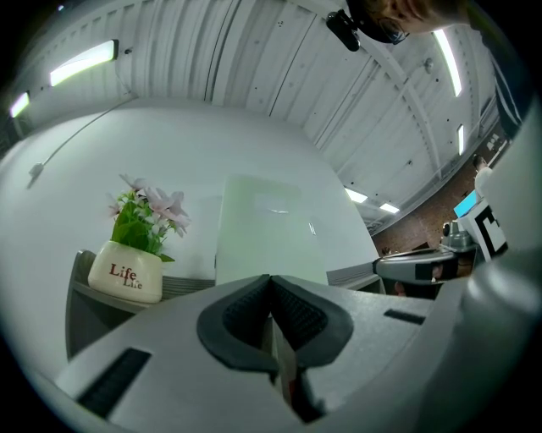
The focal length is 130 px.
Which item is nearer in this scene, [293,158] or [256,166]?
[256,166]

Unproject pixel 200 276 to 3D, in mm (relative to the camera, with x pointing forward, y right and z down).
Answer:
(261, -165, 144)

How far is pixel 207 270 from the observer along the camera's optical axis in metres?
0.276

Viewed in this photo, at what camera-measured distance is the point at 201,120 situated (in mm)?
687

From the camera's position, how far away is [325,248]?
433 mm

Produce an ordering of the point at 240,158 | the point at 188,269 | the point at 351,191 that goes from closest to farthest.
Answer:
the point at 188,269, the point at 240,158, the point at 351,191

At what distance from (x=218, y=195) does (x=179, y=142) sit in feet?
1.332

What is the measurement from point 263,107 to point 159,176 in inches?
53.55

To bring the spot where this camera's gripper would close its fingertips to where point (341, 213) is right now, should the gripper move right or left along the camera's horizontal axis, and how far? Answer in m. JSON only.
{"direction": "right", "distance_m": 0.345}

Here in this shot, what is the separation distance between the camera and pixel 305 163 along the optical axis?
76.3cm

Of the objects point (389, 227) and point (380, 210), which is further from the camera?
point (389, 227)

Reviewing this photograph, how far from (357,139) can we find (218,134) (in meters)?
2.044

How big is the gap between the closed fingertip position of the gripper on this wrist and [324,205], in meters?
0.541

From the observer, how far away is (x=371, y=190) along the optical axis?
2.713 meters

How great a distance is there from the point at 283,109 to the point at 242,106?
454mm

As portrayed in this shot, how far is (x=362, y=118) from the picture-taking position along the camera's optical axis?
1.310 metres

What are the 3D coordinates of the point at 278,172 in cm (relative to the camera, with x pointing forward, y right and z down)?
(60.3, 3.6, -20.5)

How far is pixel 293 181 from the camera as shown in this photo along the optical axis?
601 millimetres

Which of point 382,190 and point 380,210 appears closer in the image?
point 382,190

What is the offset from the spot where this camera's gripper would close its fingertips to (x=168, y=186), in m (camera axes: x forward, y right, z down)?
(0.251, -0.356, -0.151)

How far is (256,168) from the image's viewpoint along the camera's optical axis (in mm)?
562

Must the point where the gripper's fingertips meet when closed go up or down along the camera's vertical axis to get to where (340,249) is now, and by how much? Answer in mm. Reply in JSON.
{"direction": "down", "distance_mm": 83}

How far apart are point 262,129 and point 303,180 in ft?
1.934

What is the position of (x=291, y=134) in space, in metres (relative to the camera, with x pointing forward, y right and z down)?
(1.045, 0.191, -0.733)

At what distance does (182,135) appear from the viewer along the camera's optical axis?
1.751 feet

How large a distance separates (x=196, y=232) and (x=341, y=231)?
1.816ft

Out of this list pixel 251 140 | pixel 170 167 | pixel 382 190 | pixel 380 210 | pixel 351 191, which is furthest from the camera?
pixel 380 210
